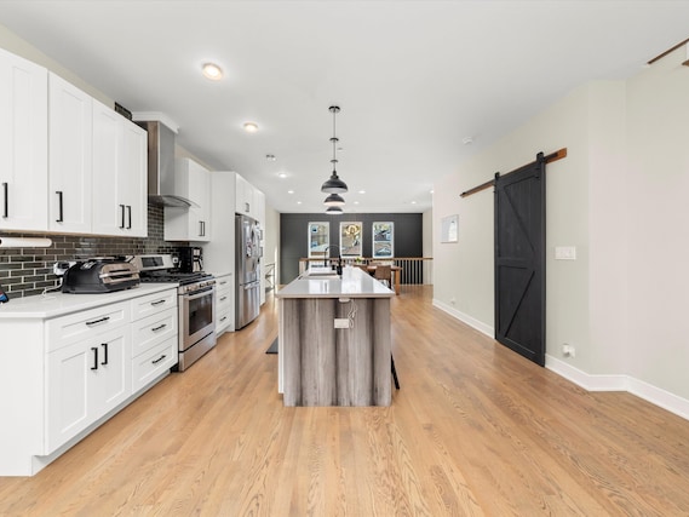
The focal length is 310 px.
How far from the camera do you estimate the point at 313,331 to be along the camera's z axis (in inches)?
93.6

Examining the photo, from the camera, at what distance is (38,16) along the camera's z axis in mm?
1943

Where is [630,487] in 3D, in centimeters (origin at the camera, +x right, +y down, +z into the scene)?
(143, 115, 161)

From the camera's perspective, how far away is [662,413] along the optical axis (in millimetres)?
2368

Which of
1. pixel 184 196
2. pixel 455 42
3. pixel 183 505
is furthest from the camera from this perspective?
pixel 184 196

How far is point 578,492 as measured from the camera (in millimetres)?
1573

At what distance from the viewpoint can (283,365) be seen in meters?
2.39

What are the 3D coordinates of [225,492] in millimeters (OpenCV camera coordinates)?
(-586, 1146, 1521)

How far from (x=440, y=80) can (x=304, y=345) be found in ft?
8.23

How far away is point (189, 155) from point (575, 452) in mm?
5284

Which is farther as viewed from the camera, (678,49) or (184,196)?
(184,196)

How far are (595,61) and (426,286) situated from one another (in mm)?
8084

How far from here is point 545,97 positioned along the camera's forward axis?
3.07m

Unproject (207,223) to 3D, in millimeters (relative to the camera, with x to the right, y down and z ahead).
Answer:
(-1980, -503, 4458)

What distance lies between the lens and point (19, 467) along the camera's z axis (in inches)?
63.6

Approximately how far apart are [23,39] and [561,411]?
471cm

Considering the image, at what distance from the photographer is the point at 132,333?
2.33 metres

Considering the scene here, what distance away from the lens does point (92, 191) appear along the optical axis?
2.35 meters

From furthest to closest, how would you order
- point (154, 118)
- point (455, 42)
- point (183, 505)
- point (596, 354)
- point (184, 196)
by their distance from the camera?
point (184, 196)
point (154, 118)
point (596, 354)
point (455, 42)
point (183, 505)

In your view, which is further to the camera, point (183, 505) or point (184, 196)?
point (184, 196)

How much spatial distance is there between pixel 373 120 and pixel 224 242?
8.80ft

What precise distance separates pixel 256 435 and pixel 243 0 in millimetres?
2660

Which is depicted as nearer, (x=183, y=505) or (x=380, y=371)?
(x=183, y=505)
